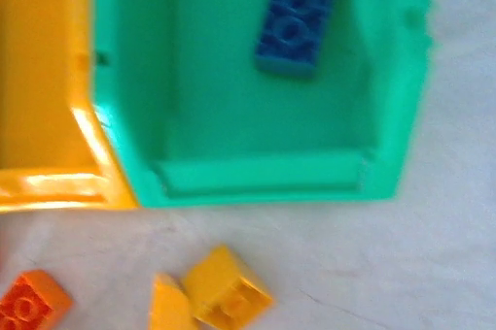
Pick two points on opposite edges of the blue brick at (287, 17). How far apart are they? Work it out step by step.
Physical size ≈ 2.9 cm
Edges: (267, 12), (324, 29)
Apparent size = √((324 − 267)² + (29 − 12)²) = 59 px
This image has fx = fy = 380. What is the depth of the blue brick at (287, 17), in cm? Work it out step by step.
Depth = focal length × physical size ÷ apparent size = 380 × 2.9 ÷ 59 = 18.7 cm
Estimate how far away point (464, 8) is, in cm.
19.0
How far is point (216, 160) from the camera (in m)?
0.17
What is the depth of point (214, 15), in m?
0.22
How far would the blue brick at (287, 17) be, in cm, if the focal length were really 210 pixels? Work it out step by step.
Depth = focal length × physical size ÷ apparent size = 210 × 2.9 ÷ 59 = 10.3 cm
